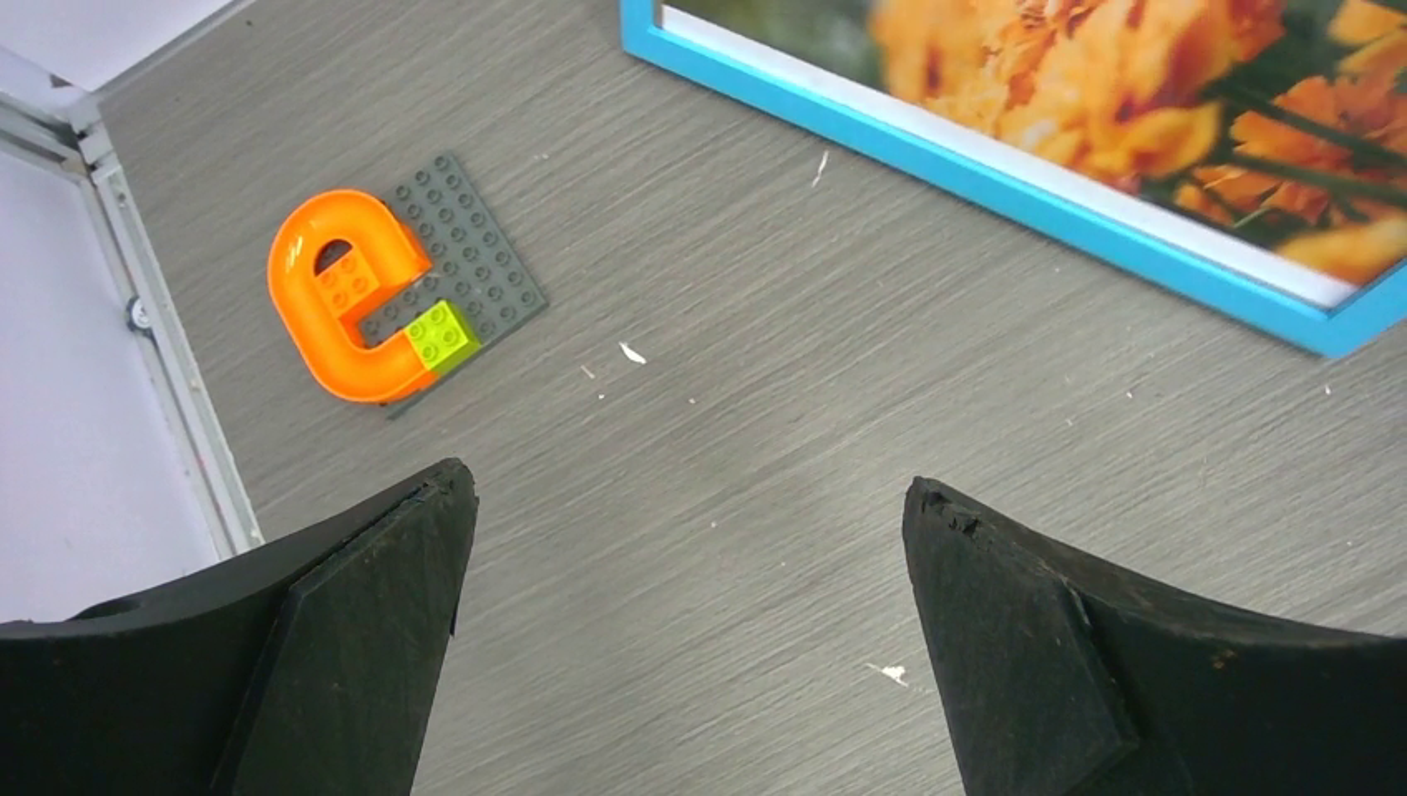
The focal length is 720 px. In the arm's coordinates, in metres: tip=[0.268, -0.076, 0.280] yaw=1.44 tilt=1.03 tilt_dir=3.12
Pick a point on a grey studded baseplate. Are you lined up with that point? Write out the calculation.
Grey studded baseplate: pixel (481, 277)
Spot straight below the gripper: (779, 501)
Error right in the picture ≈ -0.184 m
Error up in the picture ≈ 0.138 m
Picture right, in the arm's axes = (cos(yaw), sin(yaw)) = (cos(1.44), sin(1.44)) = (0.130, 0.991)
Picture up, in the arm's axes = (-sin(yaw), cos(yaw)) = (-0.991, 0.130)
Move = error right * picture right + error up * picture up = -0.184 * (0.130, 0.991) + 0.138 * (-0.991, 0.130) = (-0.161, -0.164) m
Target = tip + move = (0.268, -0.076) + (-0.161, -0.164) = (0.107, -0.240) m
Distance to move = sqrt((-0.161)^2 + (-0.164)^2) = 0.230 m
Lined up (within 0.02 m)? 0.230 >= 0.02, so no
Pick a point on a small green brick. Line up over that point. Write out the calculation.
Small green brick: pixel (442, 335)
Spot straight below the gripper: (779, 501)
Error right in the picture ≈ -0.197 m
Error up in the picture ≈ 0.097 m
Picture right, in the arm's axes = (cos(yaw), sin(yaw)) = (cos(1.44), sin(1.44)) = (0.130, 0.991)
Picture up, in the arm's axes = (-sin(yaw), cos(yaw)) = (-0.991, 0.130)
Move = error right * picture right + error up * picture up = -0.197 * (0.130, 0.991) + 0.097 * (-0.991, 0.130) = (-0.122, -0.183) m
Target = tip + move = (0.268, -0.076) + (-0.122, -0.183) = (0.146, -0.259) m
Distance to move = sqrt((-0.122)^2 + (-0.183)^2) = 0.220 m
Lined up before the move (within 0.02 m)? 0.220 >= 0.02, so no
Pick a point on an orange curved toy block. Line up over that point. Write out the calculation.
Orange curved toy block: pixel (324, 299)
Spot straight below the gripper: (779, 501)
Error right in the picture ≈ -0.279 m
Error up in the picture ≈ 0.124 m
Picture right, in the arm's axes = (cos(yaw), sin(yaw)) = (cos(1.44), sin(1.44)) = (0.130, 0.991)
Picture up, in the arm's axes = (-sin(yaw), cos(yaw)) = (-0.991, 0.130)
Move = error right * picture right + error up * picture up = -0.279 * (0.130, 0.991) + 0.124 * (-0.991, 0.130) = (-0.159, -0.260) m
Target = tip + move = (0.268, -0.076) + (-0.159, -0.260) = (0.109, -0.336) m
Distance to move = sqrt((-0.159)^2 + (-0.260)^2) = 0.305 m
Lined up before the move (within 0.02 m)? 0.305 >= 0.02, so no
